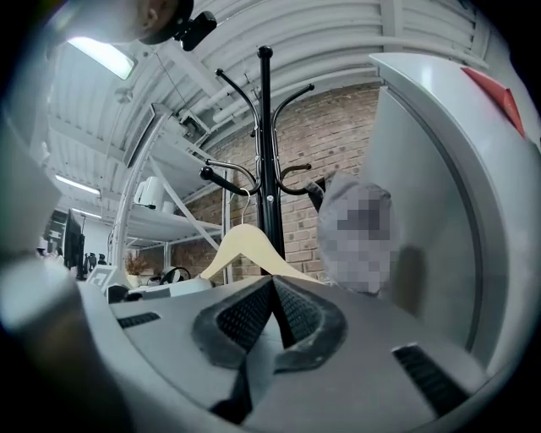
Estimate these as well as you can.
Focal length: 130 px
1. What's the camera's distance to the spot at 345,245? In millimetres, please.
It's about 133 millimetres away.
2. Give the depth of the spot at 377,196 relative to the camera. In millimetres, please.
138 millimetres, roughly.
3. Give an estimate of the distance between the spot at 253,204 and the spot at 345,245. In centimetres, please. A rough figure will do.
My estimate is 81 centimetres.
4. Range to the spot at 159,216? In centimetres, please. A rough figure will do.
It's about 53 centimetres away.
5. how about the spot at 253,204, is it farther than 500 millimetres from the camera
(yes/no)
Yes
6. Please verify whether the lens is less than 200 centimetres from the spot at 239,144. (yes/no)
Yes
